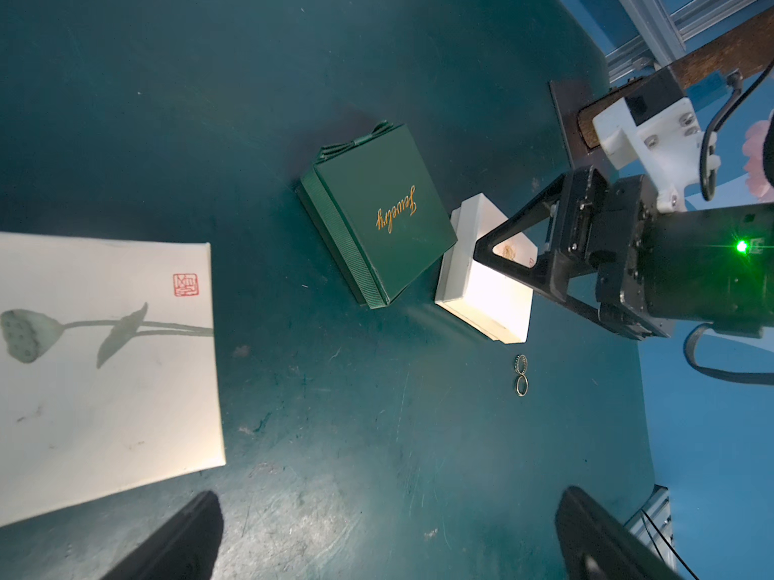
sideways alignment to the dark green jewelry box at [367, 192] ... left: 1.3 centimeters
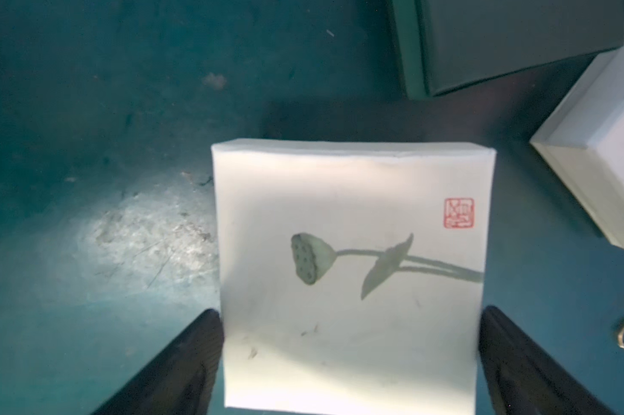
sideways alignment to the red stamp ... right: 3.5 centimeters
